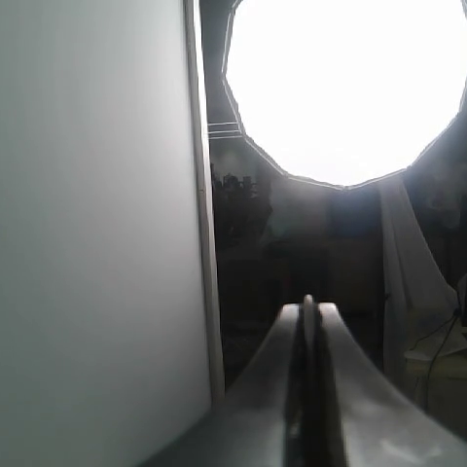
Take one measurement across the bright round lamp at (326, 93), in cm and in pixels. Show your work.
Real size ≈ 86.2 cm
Endpoints: (229, 93), (462, 93)
Size in the image = 462 − 229 = 233 px
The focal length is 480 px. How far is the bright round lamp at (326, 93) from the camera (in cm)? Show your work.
Depth = focal length × real size / size in the image = 480 × 86.2 / 233 = 177.6 cm
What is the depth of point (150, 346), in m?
1.154
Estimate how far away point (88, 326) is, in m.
0.922
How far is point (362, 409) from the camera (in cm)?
7.3
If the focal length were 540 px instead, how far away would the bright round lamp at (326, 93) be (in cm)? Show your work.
Depth = focal length × real size / size in the image = 540 × 86.2 / 233 = 199.8 cm
